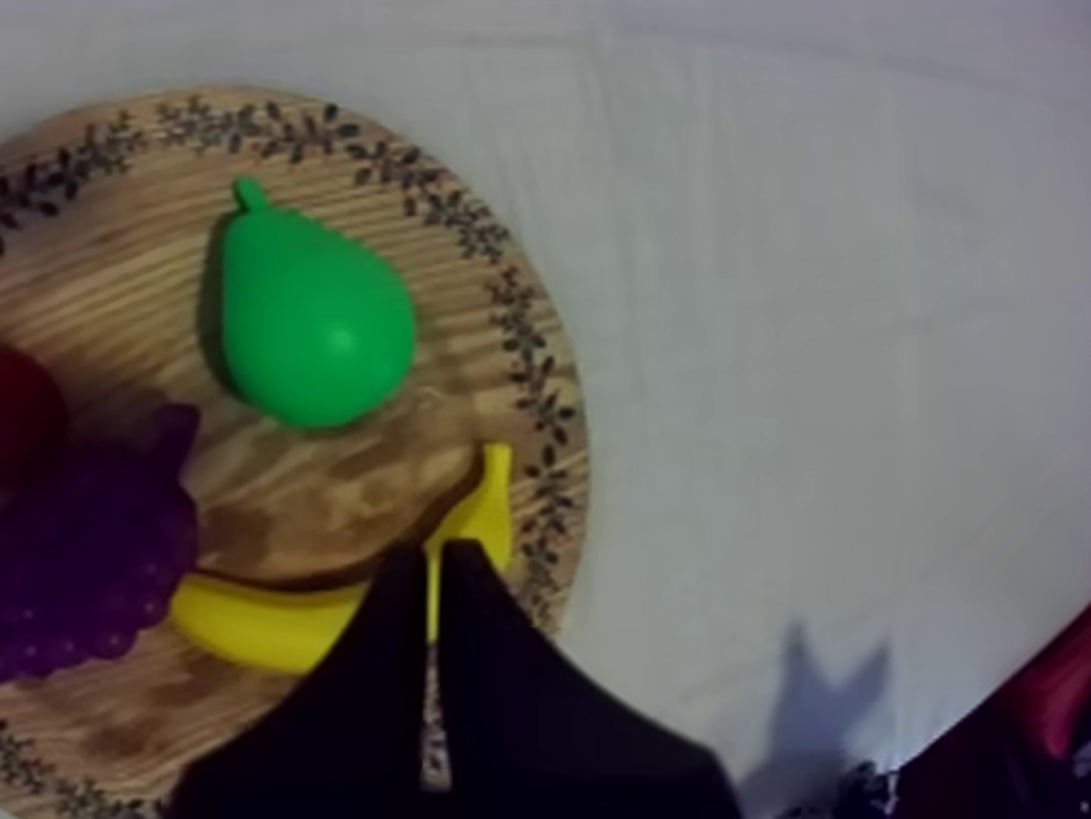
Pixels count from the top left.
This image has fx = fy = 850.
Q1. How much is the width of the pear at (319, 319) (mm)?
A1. 77 millimeters, roughly.

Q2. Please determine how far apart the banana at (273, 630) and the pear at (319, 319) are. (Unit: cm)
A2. About 11.8 centimeters apart.

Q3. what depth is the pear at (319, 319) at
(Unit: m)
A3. Approximately 0.288 meters.

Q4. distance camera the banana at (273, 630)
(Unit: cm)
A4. Its depth is about 31.0 centimeters.

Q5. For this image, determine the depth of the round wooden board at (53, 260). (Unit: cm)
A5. It's 29.8 centimeters away.

